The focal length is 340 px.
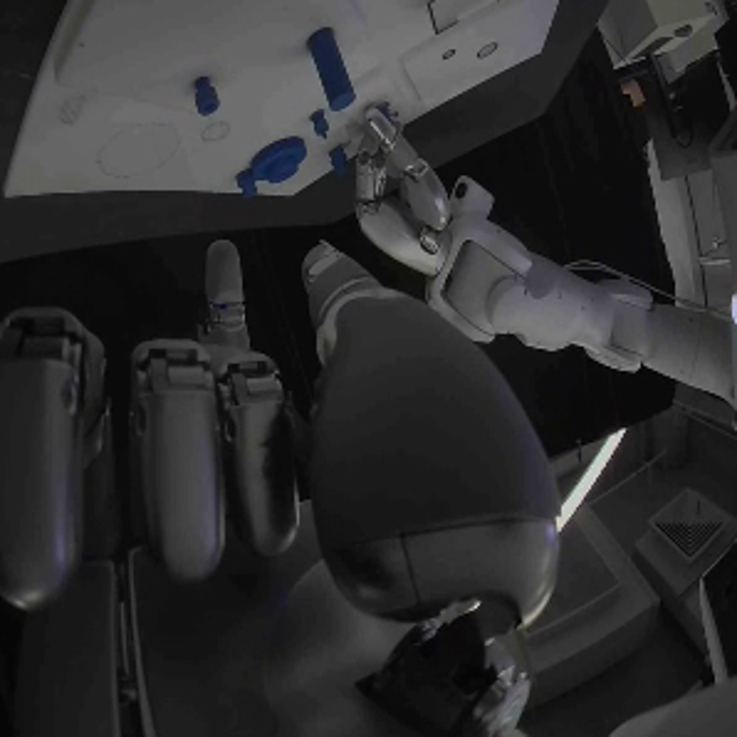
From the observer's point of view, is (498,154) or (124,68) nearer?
(124,68)

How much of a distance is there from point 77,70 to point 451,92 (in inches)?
14.62

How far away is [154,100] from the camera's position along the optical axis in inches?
5.11

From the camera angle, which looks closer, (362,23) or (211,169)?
(362,23)

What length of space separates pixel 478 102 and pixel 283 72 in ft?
1.19

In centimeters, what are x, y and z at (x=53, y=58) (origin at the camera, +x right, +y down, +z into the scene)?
(-13.8, -11.1, 7.5)

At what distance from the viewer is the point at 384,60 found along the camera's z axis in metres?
0.23

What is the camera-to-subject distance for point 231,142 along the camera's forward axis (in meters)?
0.24

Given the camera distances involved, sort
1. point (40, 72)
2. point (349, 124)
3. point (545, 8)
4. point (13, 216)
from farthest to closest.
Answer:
point (349, 124)
point (545, 8)
point (13, 216)
point (40, 72)

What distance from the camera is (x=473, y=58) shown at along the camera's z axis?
26.2 centimetres

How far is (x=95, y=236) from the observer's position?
0.26m

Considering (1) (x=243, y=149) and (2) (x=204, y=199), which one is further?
(2) (x=204, y=199)

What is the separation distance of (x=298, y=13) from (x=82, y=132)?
0.470 feet

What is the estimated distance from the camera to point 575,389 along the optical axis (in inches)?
49.23

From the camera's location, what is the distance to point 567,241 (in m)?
1.19

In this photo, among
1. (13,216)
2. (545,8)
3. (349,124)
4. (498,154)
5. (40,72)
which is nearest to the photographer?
(40,72)

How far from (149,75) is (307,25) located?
8.9 cm

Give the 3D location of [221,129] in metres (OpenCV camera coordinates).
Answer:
(-0.112, -0.151, 0.215)

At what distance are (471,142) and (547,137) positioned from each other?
799 mm

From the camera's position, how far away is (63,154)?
131mm

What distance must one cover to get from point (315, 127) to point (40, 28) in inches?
9.31

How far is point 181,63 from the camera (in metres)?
0.12

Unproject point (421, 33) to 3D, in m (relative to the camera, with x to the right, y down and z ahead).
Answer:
(0.053, -0.206, 0.208)
